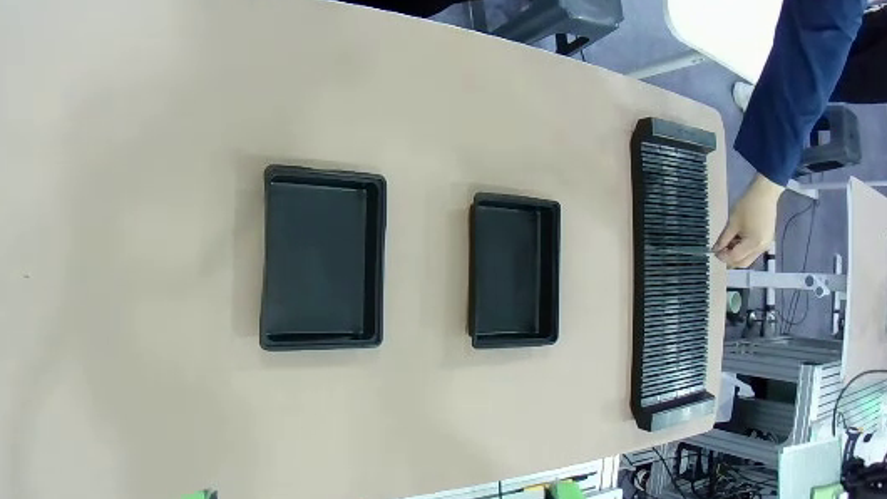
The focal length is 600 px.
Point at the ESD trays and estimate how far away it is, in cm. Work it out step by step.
Position in the image: (325, 257)
Edges: (320, 348), (325, 171)
Size in pixels = √((325 − 320)² + (348 − 171)²) = 177 px
Actual size ≈ 19.0 cm
Distance from the camera = focal length × actual size / size in pixels = 600 × 19.0 / 177 = 64.4 cm
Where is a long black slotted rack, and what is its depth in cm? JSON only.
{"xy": [676, 292], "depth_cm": 89.2}
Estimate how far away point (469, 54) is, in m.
0.719
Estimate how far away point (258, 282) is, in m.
0.632
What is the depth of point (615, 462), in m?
1.082
